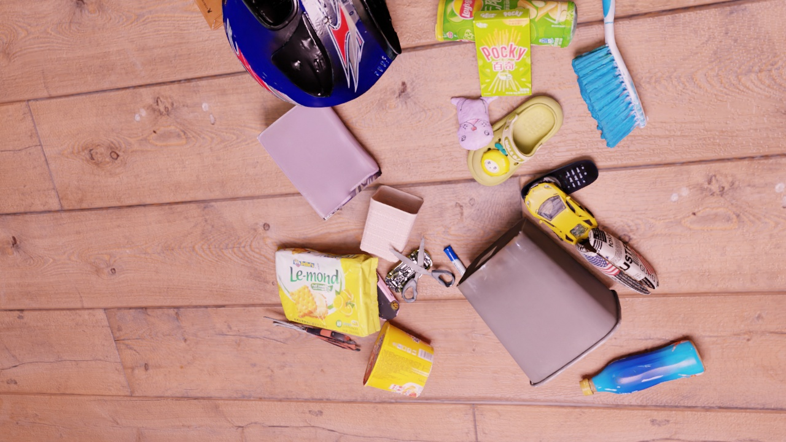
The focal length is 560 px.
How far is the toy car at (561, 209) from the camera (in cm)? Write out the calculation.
Opposite edges: (529, 189), (588, 237)
Physical size ≈ 13.4 cm
Apparent size = √((588 − 529)² + (237 − 189)²) = 76 px
Depth = focal length × physical size ÷ apparent size = 560 × 13.4 ÷ 76 = 98.7 cm
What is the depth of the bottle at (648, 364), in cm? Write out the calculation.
Opposite edges: (580, 387), (699, 355)
Physical size ≈ 23.0 cm
Apparent size = √((699 − 580)² + (387 − 355)²) = 123 px
Depth = focal length × physical size ÷ apparent size = 560 × 23.0 ÷ 123 = 104.7 cm
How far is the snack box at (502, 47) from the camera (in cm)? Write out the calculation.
Opposite edges: (501, 10), (504, 96)
Physical size ≈ 13.8 cm
Apparent size = √((504 − 501)² + (96 − 10)²) = 86 px
Depth = focal length × physical size ÷ apparent size = 560 × 13.8 ÷ 86 = 89.9 cm
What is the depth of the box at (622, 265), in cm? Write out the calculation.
Opposite edges: (587, 238), (656, 288)
Physical size ≈ 15.0 cm
Apparent size = √((656 − 587)² + (288 − 238)²) = 85 px
Depth = focal length × physical size ÷ apparent size = 560 × 15.0 ÷ 85 = 98.8 cm
